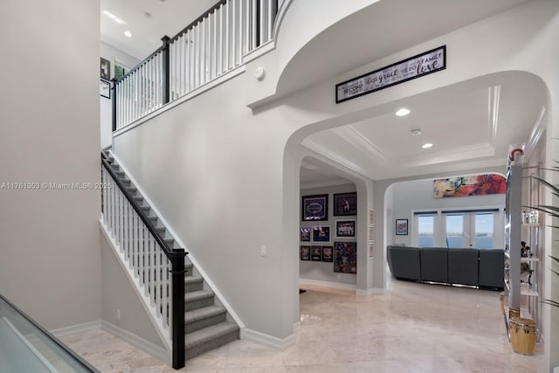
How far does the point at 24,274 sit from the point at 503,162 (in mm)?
7448

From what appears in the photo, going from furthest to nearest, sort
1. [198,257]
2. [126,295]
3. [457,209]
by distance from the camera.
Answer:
1. [457,209]
2. [198,257]
3. [126,295]

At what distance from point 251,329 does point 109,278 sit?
197 centimetres

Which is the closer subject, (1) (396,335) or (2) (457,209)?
(1) (396,335)

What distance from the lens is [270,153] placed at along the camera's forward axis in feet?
11.7

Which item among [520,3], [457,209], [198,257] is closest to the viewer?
[520,3]

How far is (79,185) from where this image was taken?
12.8ft

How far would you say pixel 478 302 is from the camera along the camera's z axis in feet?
18.7

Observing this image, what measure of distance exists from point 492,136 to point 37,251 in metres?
6.24

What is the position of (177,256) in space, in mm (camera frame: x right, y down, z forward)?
(-1005, 690, 2883)

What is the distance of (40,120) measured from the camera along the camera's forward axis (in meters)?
3.62

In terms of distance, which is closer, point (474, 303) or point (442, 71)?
point (442, 71)

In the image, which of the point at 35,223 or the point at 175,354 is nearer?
the point at 175,354

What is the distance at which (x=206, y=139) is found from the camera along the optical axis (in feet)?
14.1

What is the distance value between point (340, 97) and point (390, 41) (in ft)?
2.26

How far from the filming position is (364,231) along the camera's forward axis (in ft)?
21.2

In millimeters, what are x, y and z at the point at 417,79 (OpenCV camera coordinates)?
(1158, -898, 2441)

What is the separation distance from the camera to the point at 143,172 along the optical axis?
538 cm

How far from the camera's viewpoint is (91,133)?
4.07 m

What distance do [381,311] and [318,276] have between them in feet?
8.32

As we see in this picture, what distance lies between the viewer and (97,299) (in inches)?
154

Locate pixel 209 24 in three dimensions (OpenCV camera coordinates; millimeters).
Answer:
(-1071, -2462, 4449)

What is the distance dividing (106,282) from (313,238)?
16.3ft
